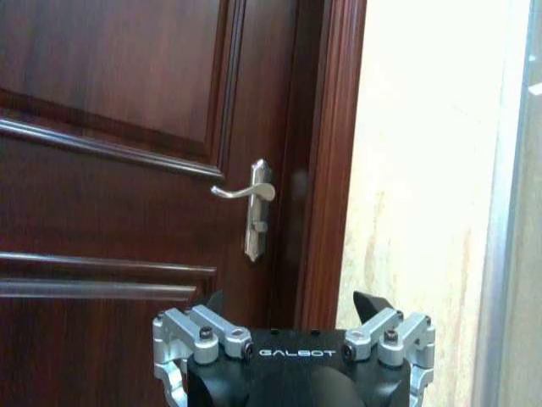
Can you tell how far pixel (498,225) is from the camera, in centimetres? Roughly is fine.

68 centimetres

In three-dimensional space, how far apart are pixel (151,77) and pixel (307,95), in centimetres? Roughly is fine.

26 centimetres

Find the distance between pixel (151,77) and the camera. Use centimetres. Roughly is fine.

43 centimetres

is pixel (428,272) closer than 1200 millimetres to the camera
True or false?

True

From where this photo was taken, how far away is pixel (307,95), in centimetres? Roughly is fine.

49 centimetres

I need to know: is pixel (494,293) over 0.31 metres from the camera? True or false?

True

